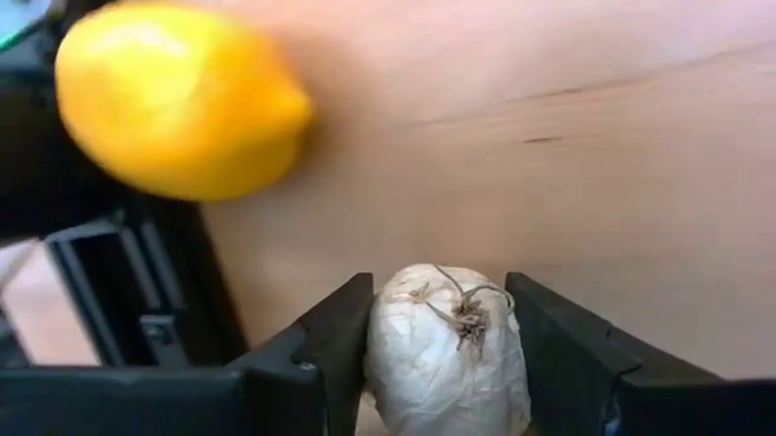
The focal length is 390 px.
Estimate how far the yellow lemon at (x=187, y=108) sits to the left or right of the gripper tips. Left: 5.7 centimeters.
